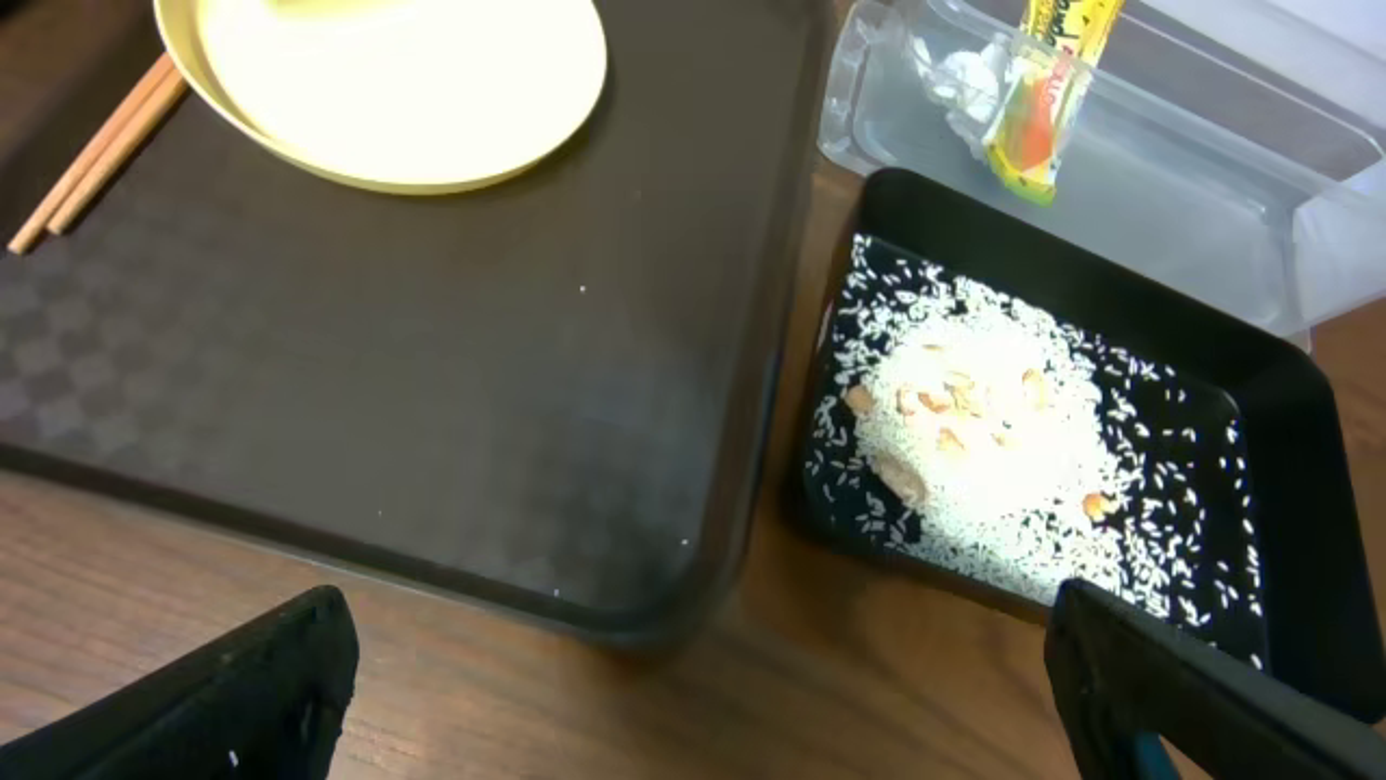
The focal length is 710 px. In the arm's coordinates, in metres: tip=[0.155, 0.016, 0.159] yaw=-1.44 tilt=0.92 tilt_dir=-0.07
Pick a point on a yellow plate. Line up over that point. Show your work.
Yellow plate: at (412, 96)
Where the gripper would land: (559, 698)
Offset right in the picture: about -0.092 m
Offset up in the picture: about 0.254 m
Picture right, in the arm's axes = (cos(yaw), sin(yaw)) = (cos(-1.44), sin(-1.44)) = (0.130, -0.991)
Picture up, in the arm's axes = (-sin(yaw), cos(yaw)) = (0.991, 0.130)
Move = offset right * picture right + offset up * picture up = -0.092 * (0.130, -0.991) + 0.254 * (0.991, 0.130) = (0.240, 0.124) m
Target = tip + move = (0.155, 0.016) + (0.240, 0.124) = (0.395, 0.140) m
Length of the move = sqrt(0.240^2 + 0.124^2) = 0.270 m
Lined up to begin with (within 0.02 m)? 0.270 >= 0.02, so no
